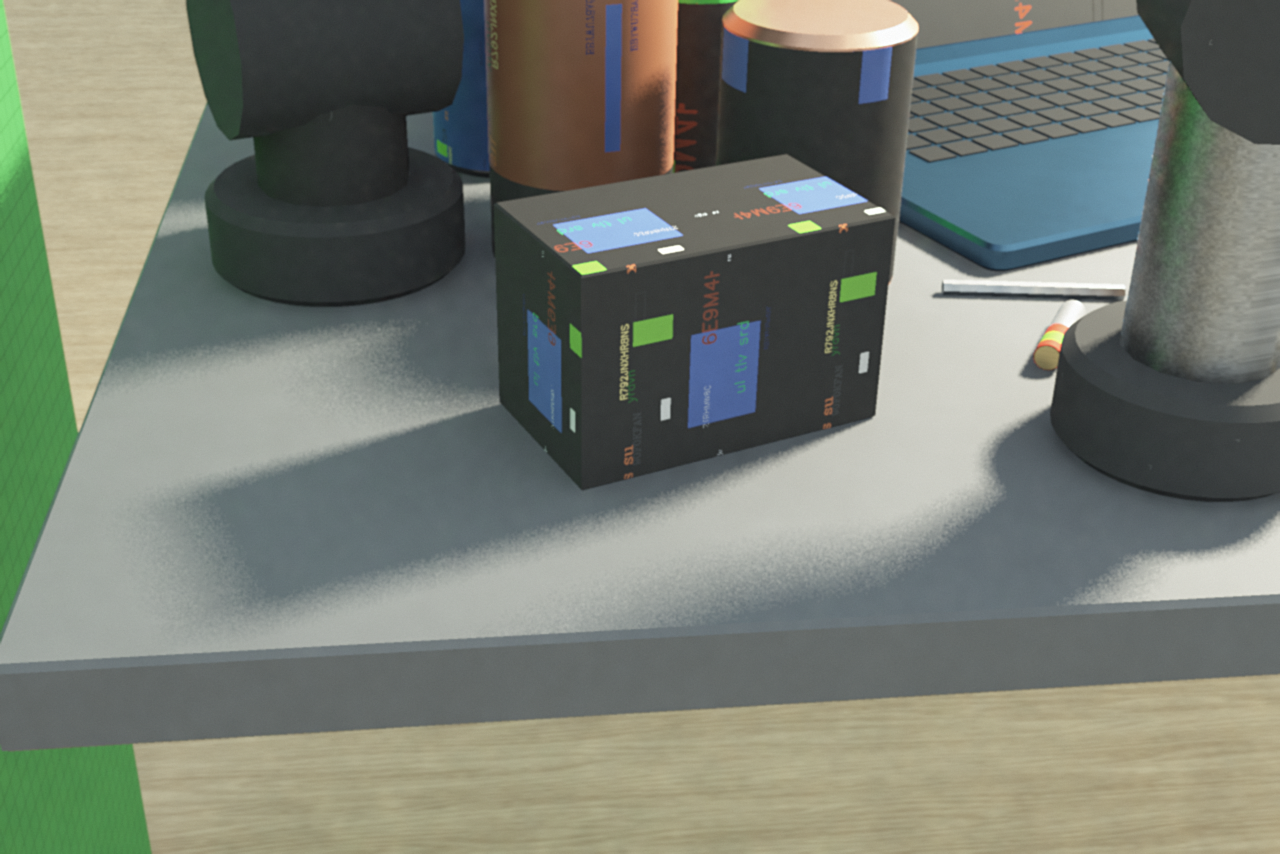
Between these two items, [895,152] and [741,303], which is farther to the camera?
[895,152]

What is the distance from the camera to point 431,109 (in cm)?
64.2

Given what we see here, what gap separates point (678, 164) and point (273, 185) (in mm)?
180

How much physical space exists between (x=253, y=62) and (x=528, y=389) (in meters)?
0.162

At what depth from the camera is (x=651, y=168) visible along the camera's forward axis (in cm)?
64.3

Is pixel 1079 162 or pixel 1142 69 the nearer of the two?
pixel 1079 162

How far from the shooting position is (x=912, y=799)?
159.3cm

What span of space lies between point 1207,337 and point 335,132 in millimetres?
326

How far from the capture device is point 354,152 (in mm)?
621

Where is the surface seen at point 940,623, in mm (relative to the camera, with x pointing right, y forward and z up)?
(85, 457, -56)

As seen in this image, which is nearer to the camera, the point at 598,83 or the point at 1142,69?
the point at 598,83

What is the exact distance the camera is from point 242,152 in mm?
784

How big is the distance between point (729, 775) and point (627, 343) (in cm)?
119.0

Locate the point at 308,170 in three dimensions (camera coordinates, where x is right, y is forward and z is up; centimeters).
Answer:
(-12.8, 62.2, 9.9)

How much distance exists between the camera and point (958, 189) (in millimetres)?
722

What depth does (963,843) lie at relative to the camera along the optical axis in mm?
1540

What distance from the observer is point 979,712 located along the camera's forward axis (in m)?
1.713
